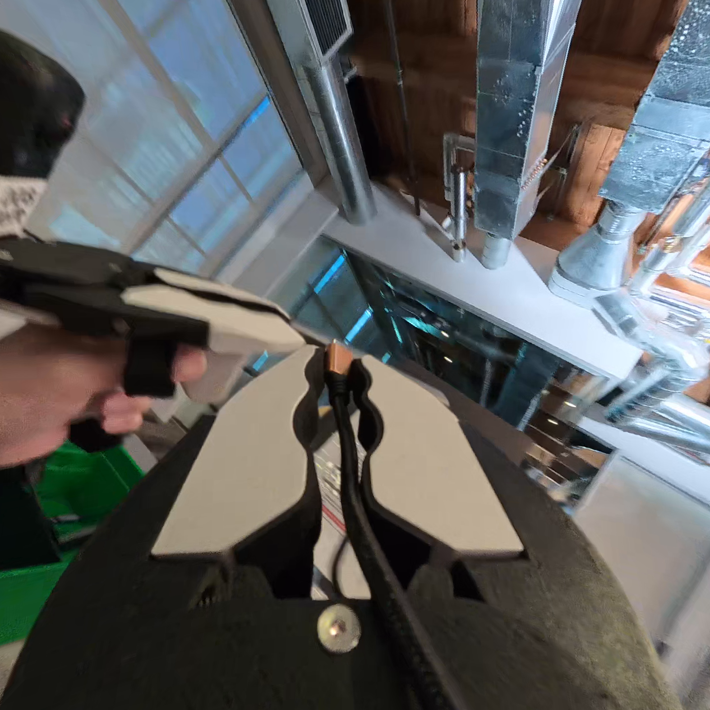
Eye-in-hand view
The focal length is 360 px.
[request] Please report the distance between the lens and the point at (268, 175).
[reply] The point at (268, 175) sits about 349 centimeters away.
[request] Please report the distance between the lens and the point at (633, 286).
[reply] The point at (633, 286) sits about 238 centimeters away.
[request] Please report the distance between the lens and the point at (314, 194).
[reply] The point at (314, 194) sits about 385 centimeters away.
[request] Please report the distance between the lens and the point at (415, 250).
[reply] The point at (415, 250) sits about 342 centimeters away.
